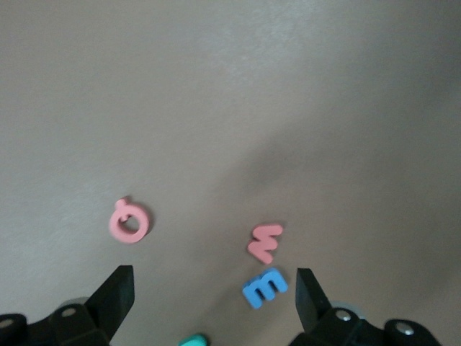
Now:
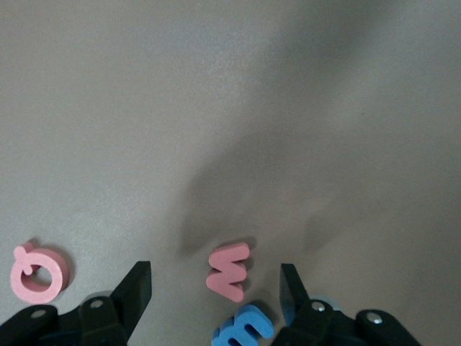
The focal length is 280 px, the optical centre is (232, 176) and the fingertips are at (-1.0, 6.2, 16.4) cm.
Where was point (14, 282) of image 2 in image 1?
[113, 224]
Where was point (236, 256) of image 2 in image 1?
[273, 231]
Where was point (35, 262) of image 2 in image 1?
[131, 212]
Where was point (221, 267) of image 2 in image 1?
[260, 237]
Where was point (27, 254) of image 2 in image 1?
[126, 206]
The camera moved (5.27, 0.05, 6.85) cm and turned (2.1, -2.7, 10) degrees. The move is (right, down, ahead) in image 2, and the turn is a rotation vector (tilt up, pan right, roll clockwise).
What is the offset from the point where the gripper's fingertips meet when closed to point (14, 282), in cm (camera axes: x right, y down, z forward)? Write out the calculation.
Same point in image 1: (113, 224)
Lens distortion: small
Without the rotation = (113, 224) rotated by (-2.1, 2.7, -10) degrees = (138, 252)
Parallax in x = 138 - 14 = 124 px
Pixels from centre = 138 - 232 = -94 px
Depth = (focal length × move right - pixels from centre × move ahead) / parallax = (280 × 5.27 - (-94) × 6.85) / 124 = (1475.6 - (-643.9)) / 124 = 2119.5 / 124 = 17.1 cm
Right of the camera ≈ -13.5 cm
Down from the camera ≈ 6.5 cm
Offset = (right, down, depth) - fingertips = (-13.5, 6.5, 17.1) - (-1.0, 6.2, 16.4) = (-12.5, 0.3, 0.7) cm
Would the fingertips close on that exact spot? no
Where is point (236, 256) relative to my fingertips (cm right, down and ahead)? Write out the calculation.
Same point in image 1: (273, 231)
Lens distortion: small
Without the rotation = (273, 231) rotated by (-2.1, 2.7, -10) degrees = (297, 233)
Parallax in x = 297 - 236 = 61 px
Pixels from centre = 297 - 232 = 65 px
Depth = (focal length × move right - pixels from centre × move ahead) / parallax = (280 × 5.27 - 65 × 6.85) / 61 = (1475.6 - 445.25) / 61 = 1030.35 / 61 = 16.9 cm
Right of the camera = (x - centre x) × depth / focal length = (236 - 232) × 16.9 / 280 = 0.2 cm
Down from the camera = (y - centre y) × depth / focal length = (256 - 176) × 16.9 / 280 = 4.8 cm
Offset = (right, down, depth) - fingertips = (0.2, 4.8, 16.9) - (-1.0, 6.2, 16.4) = (1.2, -1.4, 0.5) cm
Would the fingertips close on that exact spot? maybe
